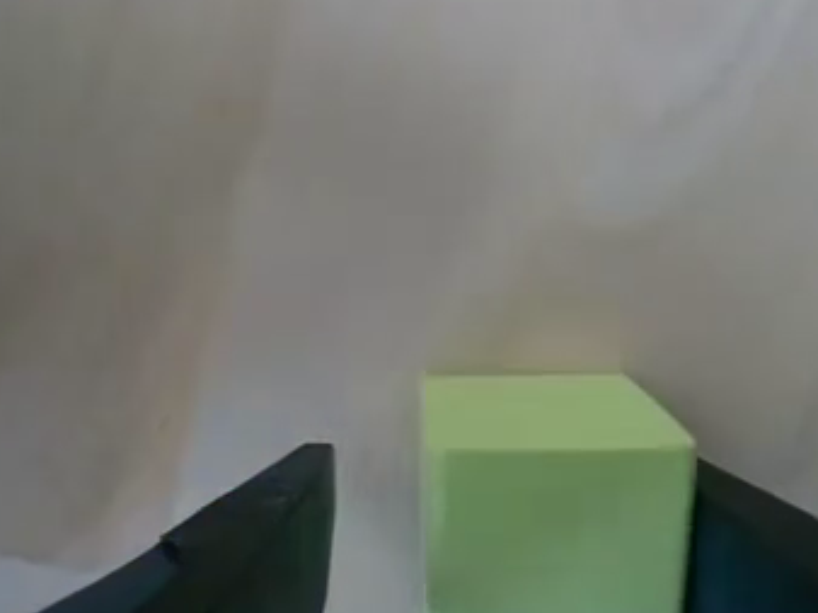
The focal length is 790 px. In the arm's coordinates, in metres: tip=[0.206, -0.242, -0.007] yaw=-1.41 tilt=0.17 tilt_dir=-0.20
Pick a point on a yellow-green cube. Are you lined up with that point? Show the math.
Yellow-green cube: at (557, 454)
Spot straight below the gripper: (504, 486)
Error right in the picture ≈ 0.002 m
Error up in the picture ≈ 0.012 m
Picture right, in the arm's axes = (cos(yaw), sin(yaw)) = (cos(-1.41), sin(-1.41)) = (0.160, -0.987)
Picture up, in the arm's axes = (-sin(yaw), cos(yaw)) = (0.987, 0.160)
Move = error right · picture right + error up · picture up = 0.002 · (0.160, -0.987) + 0.012 · (0.987, 0.160) = (0.012, 0.000) m
Goal = tip + move = (0.206, -0.242) + (0.012, 0.000) = (0.218, -0.242) m
Length of the move = √(0.012² + 0.000²) = 0.012 m
Lined up (within 0.02 m)? 0.012 < 0.02, so yes
